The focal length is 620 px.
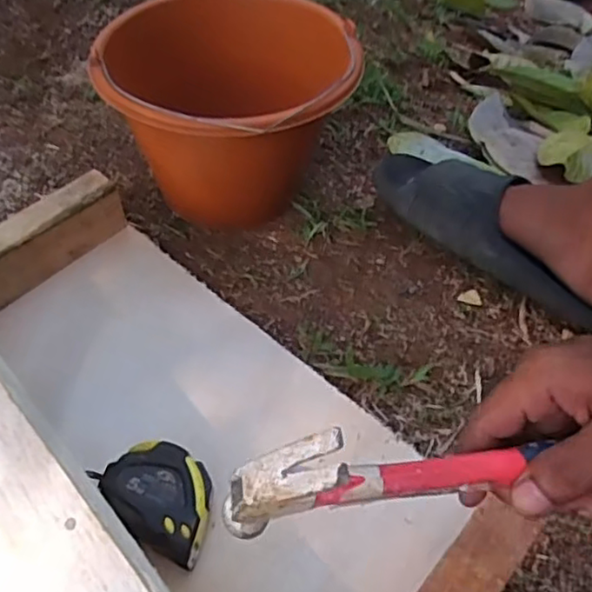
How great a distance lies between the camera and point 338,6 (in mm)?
1256

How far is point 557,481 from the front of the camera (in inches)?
11.72

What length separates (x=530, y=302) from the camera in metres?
0.604

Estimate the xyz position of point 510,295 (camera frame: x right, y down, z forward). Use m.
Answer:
(0.204, -0.002, 0.611)

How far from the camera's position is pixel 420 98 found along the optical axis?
893 mm

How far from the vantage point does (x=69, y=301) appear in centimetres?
58.7

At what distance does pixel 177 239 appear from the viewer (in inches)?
25.21

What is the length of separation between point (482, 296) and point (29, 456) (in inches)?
16.84

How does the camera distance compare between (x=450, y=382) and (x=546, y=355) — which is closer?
(x=546, y=355)

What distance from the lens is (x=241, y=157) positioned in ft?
1.877

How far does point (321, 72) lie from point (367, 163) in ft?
0.390

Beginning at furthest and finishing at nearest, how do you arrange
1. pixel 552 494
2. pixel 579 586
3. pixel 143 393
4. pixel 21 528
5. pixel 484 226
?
pixel 484 226 > pixel 143 393 > pixel 579 586 > pixel 21 528 > pixel 552 494

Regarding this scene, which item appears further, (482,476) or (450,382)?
(450,382)

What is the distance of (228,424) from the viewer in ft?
1.670

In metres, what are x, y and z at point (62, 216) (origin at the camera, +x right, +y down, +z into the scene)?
(-0.226, -0.076, 0.584)

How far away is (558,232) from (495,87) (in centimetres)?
55.6

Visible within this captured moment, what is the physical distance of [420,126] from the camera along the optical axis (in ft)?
2.621

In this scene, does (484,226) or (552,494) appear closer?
(552,494)

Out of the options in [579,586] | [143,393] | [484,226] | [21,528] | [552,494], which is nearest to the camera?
[552,494]

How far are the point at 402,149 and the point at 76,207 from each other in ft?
1.280

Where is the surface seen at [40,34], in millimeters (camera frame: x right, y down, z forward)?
(-401, -410, 928)

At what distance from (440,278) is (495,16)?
151.9 centimetres

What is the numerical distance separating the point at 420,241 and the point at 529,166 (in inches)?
7.98
